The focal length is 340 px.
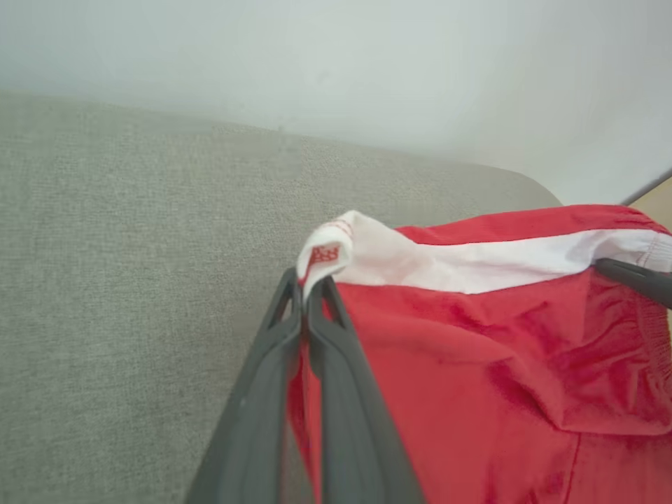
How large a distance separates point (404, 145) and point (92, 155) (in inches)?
20.34

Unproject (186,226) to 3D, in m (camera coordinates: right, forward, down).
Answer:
(-0.089, 0.198, -0.015)

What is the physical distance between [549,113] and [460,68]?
285 millimetres

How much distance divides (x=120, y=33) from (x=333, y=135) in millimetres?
313

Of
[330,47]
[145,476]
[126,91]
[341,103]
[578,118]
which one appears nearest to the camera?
[145,476]

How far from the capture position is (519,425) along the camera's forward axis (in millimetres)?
220

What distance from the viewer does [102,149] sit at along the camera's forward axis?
208mm

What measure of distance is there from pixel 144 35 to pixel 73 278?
0.305 m

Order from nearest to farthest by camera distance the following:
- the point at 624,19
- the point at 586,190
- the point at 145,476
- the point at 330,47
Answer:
the point at 145,476 < the point at 330,47 < the point at 624,19 < the point at 586,190

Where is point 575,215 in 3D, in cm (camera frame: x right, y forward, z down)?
(14.7, 22.6, -2.2)

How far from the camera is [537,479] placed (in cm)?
20.6

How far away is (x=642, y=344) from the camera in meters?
0.236

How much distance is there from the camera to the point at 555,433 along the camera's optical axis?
0.227 meters

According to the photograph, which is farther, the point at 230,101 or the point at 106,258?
the point at 230,101

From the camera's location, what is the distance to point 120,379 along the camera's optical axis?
0.459 feet

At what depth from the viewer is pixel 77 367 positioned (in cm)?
13.4

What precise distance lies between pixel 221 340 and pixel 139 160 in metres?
0.136

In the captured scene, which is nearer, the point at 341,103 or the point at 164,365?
the point at 164,365

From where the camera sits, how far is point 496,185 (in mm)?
468

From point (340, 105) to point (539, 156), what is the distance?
0.562 metres

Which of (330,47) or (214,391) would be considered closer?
(214,391)

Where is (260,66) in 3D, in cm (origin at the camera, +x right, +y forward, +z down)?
(-9.2, 40.5, -22.5)

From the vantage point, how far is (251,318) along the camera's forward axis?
0.184 meters
